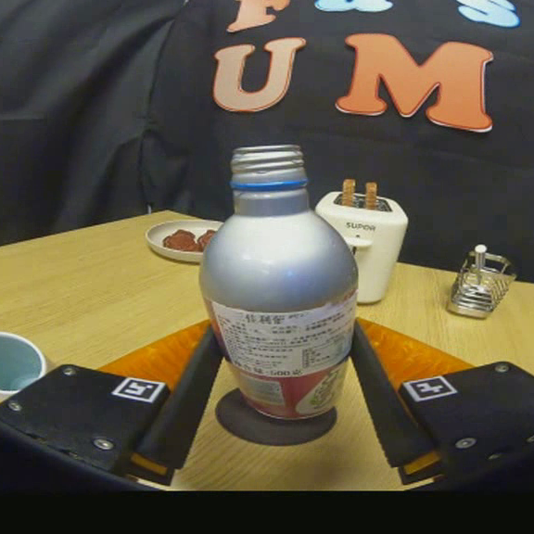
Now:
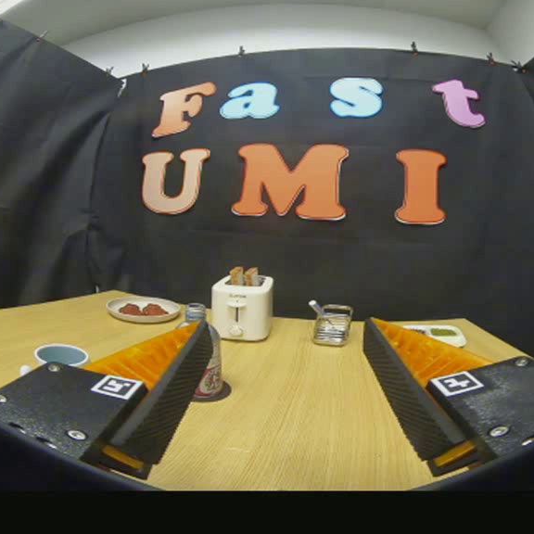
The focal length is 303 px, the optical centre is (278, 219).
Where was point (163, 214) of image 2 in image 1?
[240, 113]
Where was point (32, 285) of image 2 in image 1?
[71, 207]
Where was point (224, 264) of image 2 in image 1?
[325, 176]
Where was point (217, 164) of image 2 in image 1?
[315, 54]
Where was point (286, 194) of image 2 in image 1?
[413, 91]
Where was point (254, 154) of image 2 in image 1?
[367, 43]
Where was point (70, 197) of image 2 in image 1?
[124, 97]
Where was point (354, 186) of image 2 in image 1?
[502, 95]
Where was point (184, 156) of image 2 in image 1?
[271, 46]
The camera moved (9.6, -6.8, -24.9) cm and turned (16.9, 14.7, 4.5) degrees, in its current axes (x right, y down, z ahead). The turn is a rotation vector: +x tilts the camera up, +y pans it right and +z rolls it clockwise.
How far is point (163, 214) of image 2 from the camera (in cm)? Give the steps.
Same point in image 1: (240, 113)
Lens distortion: too large to triangulate
Depth by eye ≈ 108.4 cm
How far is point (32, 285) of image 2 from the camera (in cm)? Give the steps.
Same point in image 1: (71, 207)
Lens distortion: too large to triangulate
Depth by eye ≈ 80.9 cm
